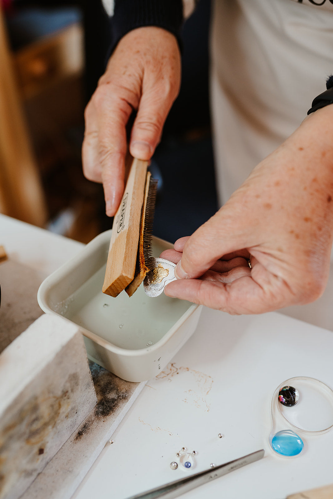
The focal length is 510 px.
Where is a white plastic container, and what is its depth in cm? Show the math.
Location: (118, 317)
Opposite edges: (55, 271), (175, 353)
Size in the image = √((175 - 55)² + (353 - 271)²) = 145 px
Actual size ≈ 12.2 cm
Depth = focal length × actual size / size in the image = 510 × 12.2 / 145 = 42.9 cm
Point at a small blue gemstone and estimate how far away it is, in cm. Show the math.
Location: (287, 443)
Opposite edges: (271, 439), (302, 447)
Size in the image = √((302 - 271)² + (447 - 439)²) = 32 px
Actual size ≈ 2.4 cm
Depth = focal length × actual size / size in the image = 510 × 2.4 / 32 = 38.2 cm
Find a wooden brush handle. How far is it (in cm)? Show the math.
Location: (126, 232)
Opposite edges: (113, 296), (140, 160)
Size in the image = √((140 - 113)² + (296 - 160)²) = 139 px
Actual size ≈ 11.4 cm
Depth = focal length × actual size / size in the image = 510 × 11.4 / 139 = 41.8 cm
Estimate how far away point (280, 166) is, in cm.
37.0
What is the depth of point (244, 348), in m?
0.446
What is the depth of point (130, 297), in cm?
44.1
